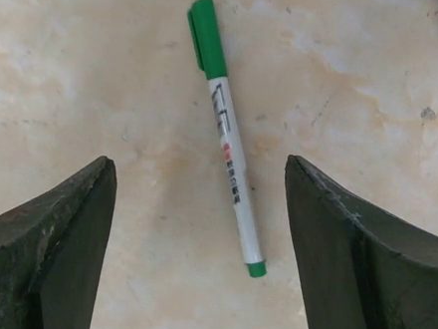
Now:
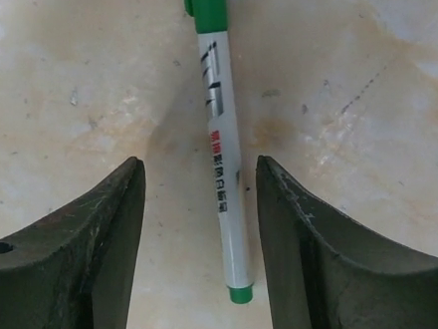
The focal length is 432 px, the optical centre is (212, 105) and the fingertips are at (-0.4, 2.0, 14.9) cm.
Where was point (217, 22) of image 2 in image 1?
[220, 71]
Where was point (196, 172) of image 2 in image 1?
[215, 180]
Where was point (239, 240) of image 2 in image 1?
[249, 223]
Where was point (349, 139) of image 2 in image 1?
[320, 143]
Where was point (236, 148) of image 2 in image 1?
[242, 155]
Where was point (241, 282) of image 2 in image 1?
[254, 258]
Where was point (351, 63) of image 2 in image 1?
[312, 91]
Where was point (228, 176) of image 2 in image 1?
[238, 175]
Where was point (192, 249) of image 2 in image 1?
[217, 242]
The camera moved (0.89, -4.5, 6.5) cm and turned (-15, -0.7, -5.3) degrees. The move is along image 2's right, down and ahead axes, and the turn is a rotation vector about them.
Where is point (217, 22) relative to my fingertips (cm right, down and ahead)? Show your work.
In image 1: (220, 71)
Lens distortion: small
Corrected for the turn = (220, 71) rotated by (15, 0.7, 5.3) degrees = (235, -47)
Disparity in y = -47 − 22 = -69 px
Pixels from centre = -47 − 105 = -152 px
Depth = (focal length × move down − pixels from centre × move ahead) ÷ disparity = (432 × (-4.5) − (-152) × 6.5) ÷ (-69) = (-1944 − (-988)) ÷ (-69) = -956 ÷ (-69) = 13.9 cm
Right of the camera = (x − centre x) × depth ÷ focal length = (217 − 212) × 13.9 ÷ 432 = 0.2 cm
Down from the camera = (y − centre y) × depth ÷ focal length = (22 − 105) × 13.9 ÷ 432 = -2.7 cm
Offset = (right, down, depth) − fingertips = (0.2, -2.7, 13.9) − (-0.4, 2.0, 14.9) = (0.6, -4.7, -1.0) cm
Would the fingertips close on that exact spot? no
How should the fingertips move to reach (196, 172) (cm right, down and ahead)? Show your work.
In image 1: (215, 180)
Lens distortion: small
Corrected for the turn = (215, 180) rotated by (15, 0.7, 5.3) degrees = (219, 66)
Disparity in y = 66 − 172 = -106 px
Pixels from centre = 66 − 105 = -39 px
Depth = (focal length × move down − pixels from centre × move ahead) ÷ disparity = (432 × (-4.5) − (-39) × 6.5) ÷ (-106) = (-1944 − (-253.5)) ÷ (-106) = -1690.5 ÷ (-106) = 15.9 cm
Right of the camera = (x − centre x) × depth ÷ focal length = (196 − 212) × 15.9 ÷ 432 = -0.6 cm
Down from the camera = (y − centre y) × depth ÷ focal length = (172 − 105) × 15.9 ÷ 432 = 2.5 cm
Offset = (right, down, depth) − fingertips = (-0.6, 2.5, 15.9) − (-0.4, 2.0, 14.9) = (-0.2, 0.5, 1.0) cm
Would the fingertips close on that exact spot? maybe
